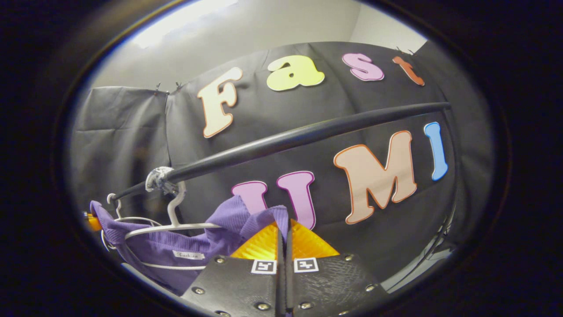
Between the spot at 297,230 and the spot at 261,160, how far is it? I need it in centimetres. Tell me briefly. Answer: ~38 centimeters
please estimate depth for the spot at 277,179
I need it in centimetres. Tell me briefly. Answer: Somewhere near 47 centimeters.
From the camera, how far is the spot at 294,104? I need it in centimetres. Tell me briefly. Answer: Maybe 48 centimeters.
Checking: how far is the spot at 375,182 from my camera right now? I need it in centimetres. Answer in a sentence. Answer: I'd say 39 centimeters.
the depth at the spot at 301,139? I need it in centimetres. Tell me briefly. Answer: Estimated at 12 centimeters.
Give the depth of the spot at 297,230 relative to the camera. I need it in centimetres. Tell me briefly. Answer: About 11 centimeters from the camera.
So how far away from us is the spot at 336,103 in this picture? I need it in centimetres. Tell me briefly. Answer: About 45 centimeters.
